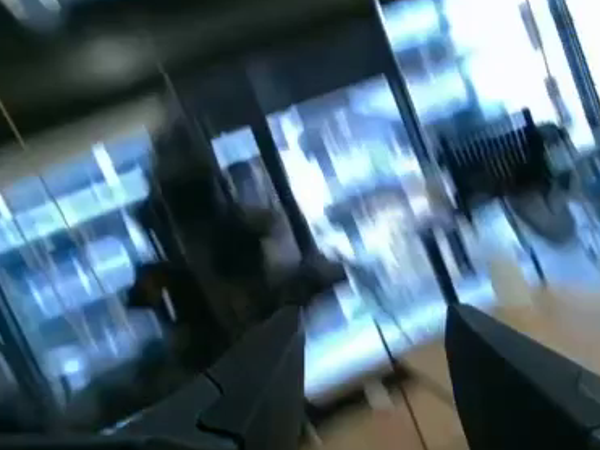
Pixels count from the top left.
Is pixel column 84, row 136 nearer to the camera than pixel column 241, row 360, or the other way round?
pixel column 241, row 360

how far away is pixel column 290, row 112 from the camera in this shot
350 cm

Verify: pixel column 519, row 319 has smaller depth from the camera than pixel column 76, row 4. (yes/no)
yes

what is distance of pixel column 521, row 128 to the camera
340 cm

